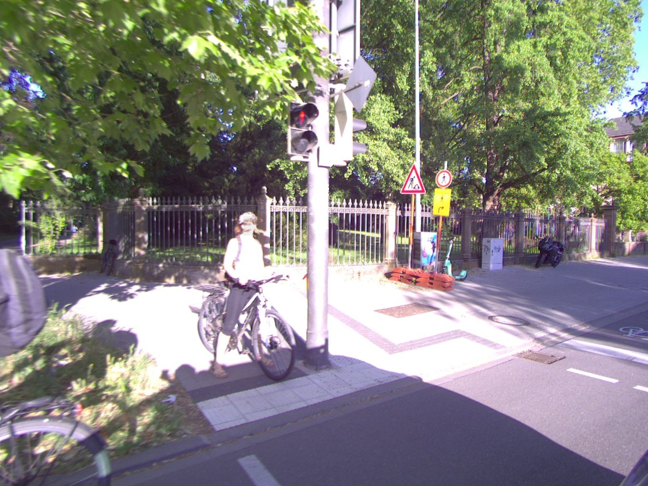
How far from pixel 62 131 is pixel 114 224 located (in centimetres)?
982

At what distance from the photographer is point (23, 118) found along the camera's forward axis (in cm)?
362

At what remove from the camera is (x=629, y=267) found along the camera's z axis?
15.8m

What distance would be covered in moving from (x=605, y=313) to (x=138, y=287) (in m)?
9.94

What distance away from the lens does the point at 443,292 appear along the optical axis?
932cm

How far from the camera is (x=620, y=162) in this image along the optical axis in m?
22.7

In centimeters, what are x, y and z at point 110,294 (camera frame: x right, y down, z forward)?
(-433, 100, 855)

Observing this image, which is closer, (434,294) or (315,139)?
(315,139)

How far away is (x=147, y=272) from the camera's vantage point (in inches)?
432

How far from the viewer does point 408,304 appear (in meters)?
8.10

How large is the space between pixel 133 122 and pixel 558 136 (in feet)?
53.4

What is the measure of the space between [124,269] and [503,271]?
1144cm

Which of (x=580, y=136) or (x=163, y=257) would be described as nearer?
(x=163, y=257)

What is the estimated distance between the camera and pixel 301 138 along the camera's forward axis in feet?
14.4

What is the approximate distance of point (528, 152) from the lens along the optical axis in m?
15.3

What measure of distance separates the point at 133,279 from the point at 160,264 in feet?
3.08

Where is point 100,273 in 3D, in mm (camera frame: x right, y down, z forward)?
(-6848, 912, 12876)

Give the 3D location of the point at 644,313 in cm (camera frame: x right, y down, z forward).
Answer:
(636, 135, 793)

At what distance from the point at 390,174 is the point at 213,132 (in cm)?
1104

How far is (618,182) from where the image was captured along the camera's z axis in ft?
73.6

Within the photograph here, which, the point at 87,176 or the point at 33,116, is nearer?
the point at 33,116

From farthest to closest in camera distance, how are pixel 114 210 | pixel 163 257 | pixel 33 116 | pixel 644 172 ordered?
pixel 644 172, pixel 114 210, pixel 163 257, pixel 33 116

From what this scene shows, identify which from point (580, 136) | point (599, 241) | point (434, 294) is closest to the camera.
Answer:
point (434, 294)
